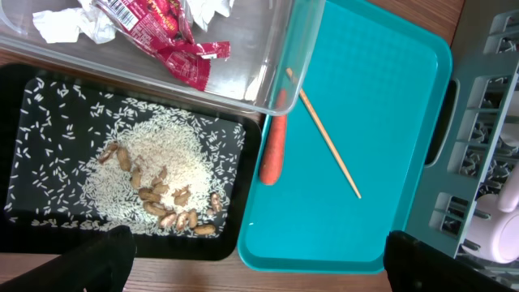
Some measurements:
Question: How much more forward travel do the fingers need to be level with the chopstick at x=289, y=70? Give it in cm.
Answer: Close to 24.1 centimetres.

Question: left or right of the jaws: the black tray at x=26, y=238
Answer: Left.

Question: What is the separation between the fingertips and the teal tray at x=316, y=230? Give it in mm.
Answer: 351 millimetres in a straight line.

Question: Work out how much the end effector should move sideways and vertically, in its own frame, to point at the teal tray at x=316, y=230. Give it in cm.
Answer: The sideways and vertical offset from the gripper's axis to the teal tray at x=316, y=230 is 9.0 centimetres right and 23.2 centimetres down.

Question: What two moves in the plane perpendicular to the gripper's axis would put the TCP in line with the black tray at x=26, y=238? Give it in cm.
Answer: Move the gripper 26.1 centimetres left and 14.8 centimetres down.

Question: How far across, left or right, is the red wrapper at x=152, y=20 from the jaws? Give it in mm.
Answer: 111 millimetres left.

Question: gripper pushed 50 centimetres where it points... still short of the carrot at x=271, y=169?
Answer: nope

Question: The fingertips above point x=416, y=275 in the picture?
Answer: Yep.

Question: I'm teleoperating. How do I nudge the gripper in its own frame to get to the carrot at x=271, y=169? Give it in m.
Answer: The TCP reaches the carrot at x=271, y=169 after a tool-frame translation of 0.014 metres right, 0.109 metres down and 0.231 metres forward.

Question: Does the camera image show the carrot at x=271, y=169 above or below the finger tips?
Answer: The carrot at x=271, y=169 appears above the finger tips in the camera image.

